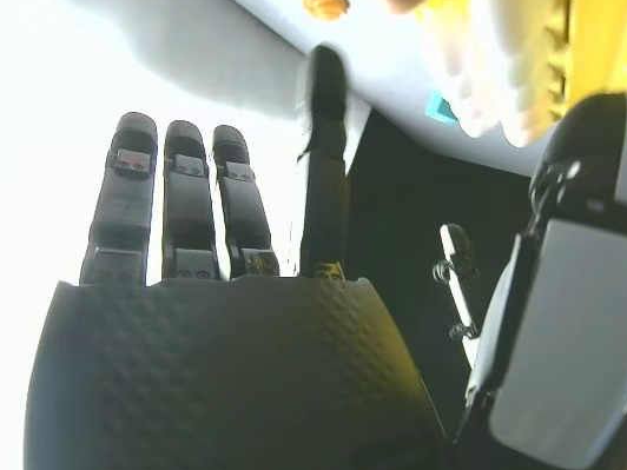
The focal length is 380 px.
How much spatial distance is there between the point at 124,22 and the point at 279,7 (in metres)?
0.145

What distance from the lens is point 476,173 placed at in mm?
761

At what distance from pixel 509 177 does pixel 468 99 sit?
523mm

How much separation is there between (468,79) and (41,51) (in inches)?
12.78

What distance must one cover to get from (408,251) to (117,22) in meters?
0.678

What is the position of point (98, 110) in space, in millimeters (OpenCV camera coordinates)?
(-193, -112, 338)

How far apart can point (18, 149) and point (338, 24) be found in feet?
0.998

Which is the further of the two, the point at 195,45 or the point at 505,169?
the point at 505,169

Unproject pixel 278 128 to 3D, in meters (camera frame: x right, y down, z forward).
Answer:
(-0.046, -0.140, 0.503)

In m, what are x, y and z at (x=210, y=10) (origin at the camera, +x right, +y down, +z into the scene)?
(-0.104, -0.227, 0.381)

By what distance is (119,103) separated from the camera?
0.350 metres

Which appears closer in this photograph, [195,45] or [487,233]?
[195,45]

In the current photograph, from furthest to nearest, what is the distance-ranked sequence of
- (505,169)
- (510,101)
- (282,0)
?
(505,169) > (282,0) > (510,101)

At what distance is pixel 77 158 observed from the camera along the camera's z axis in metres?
0.337

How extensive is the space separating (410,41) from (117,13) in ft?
0.862

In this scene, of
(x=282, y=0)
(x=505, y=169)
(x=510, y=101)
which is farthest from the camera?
(x=505, y=169)

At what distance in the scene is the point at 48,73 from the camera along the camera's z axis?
0.993 ft

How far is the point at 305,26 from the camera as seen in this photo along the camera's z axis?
1.313 feet

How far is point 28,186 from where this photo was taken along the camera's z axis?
31.4 centimetres

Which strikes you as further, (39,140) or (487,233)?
(487,233)

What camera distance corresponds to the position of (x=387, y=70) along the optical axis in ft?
1.476

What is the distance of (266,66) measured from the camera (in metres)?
0.456

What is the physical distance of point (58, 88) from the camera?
31.0 centimetres
